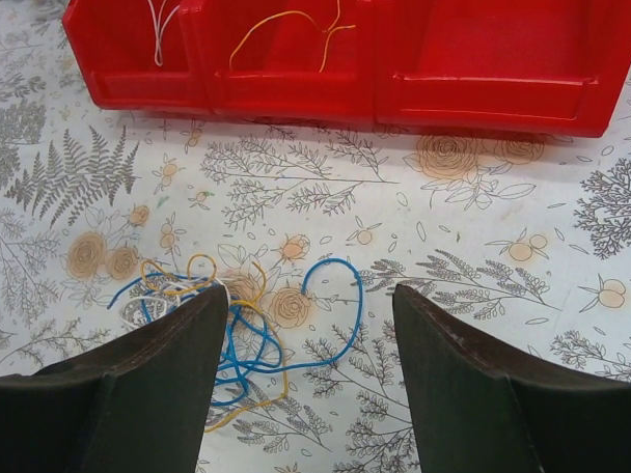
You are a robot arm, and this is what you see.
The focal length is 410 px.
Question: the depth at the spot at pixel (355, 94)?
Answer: 245 millimetres.

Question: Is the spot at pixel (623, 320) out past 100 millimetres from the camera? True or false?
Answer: True.

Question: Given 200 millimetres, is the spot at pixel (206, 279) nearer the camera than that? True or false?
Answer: False.

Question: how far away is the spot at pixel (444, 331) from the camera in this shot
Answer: 98 millimetres.

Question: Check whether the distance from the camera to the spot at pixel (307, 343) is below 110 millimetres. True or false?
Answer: False.

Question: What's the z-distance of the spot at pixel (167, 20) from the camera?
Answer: 314 millimetres.

